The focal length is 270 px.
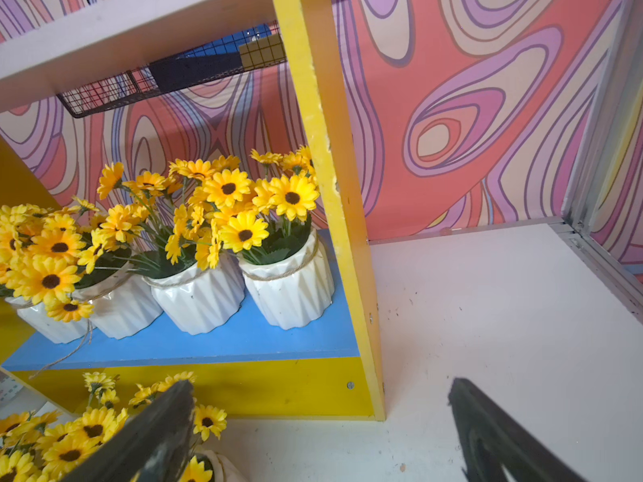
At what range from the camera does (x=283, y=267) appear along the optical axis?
25.3cm

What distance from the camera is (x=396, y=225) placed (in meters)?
0.616

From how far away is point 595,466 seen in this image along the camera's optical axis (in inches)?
10.20

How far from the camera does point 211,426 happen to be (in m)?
0.275

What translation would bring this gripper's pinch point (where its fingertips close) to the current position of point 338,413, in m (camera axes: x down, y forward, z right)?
(0.155, 0.251, 0.020)

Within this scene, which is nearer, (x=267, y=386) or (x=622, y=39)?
(x=267, y=386)

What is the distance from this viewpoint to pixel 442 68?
455mm

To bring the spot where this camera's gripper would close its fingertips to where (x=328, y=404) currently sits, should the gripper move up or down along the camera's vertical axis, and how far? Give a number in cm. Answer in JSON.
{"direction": "down", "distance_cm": 13.8}

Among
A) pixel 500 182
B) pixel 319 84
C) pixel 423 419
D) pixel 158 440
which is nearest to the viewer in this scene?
pixel 158 440

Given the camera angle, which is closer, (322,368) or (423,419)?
(322,368)

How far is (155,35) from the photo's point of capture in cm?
16.4

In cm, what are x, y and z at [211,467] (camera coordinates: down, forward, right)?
(20.7, 26.6, -10.8)

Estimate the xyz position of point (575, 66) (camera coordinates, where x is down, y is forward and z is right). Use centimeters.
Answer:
(-25.9, 42.4, 40.4)

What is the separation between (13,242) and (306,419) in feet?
1.219

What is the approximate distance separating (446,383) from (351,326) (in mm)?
172

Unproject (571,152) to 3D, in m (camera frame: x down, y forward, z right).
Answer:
(-0.152, 0.491, 0.460)

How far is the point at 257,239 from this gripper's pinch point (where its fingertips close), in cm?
14.5

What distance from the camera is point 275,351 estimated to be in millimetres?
283

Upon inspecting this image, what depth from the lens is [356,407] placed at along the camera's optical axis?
333 millimetres

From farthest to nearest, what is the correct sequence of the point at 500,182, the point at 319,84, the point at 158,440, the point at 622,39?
the point at 500,182 → the point at 622,39 → the point at 319,84 → the point at 158,440

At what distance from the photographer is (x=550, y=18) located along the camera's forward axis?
0.399 m

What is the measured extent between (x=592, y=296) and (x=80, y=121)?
989mm

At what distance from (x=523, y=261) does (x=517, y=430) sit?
502mm

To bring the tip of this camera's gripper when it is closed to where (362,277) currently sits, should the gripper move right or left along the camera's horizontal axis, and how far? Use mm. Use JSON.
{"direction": "right", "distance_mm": 35}

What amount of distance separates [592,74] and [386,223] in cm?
40.3

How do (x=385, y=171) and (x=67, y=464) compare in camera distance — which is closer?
(x=67, y=464)

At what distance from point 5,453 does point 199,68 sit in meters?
0.451
